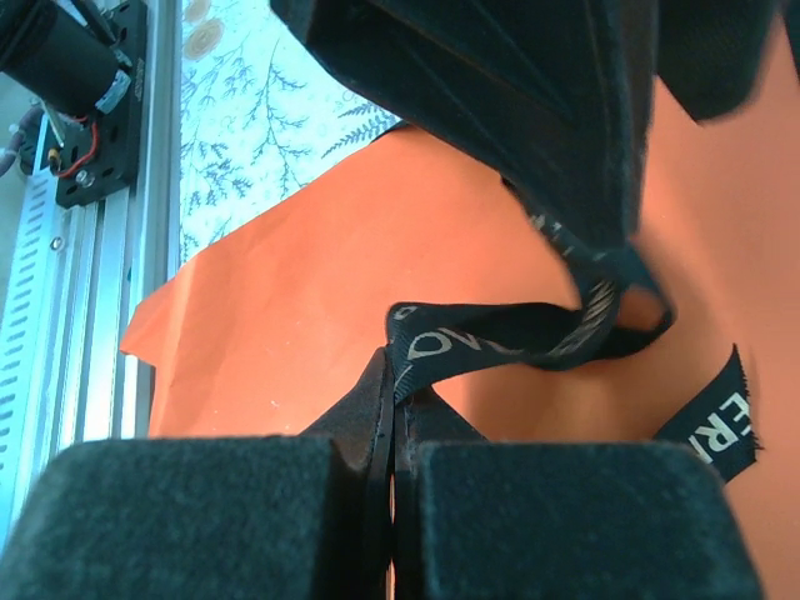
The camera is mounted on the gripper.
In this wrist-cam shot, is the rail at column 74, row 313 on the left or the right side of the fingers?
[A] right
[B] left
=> B
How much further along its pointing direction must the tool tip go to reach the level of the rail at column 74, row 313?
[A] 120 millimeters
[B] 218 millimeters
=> A
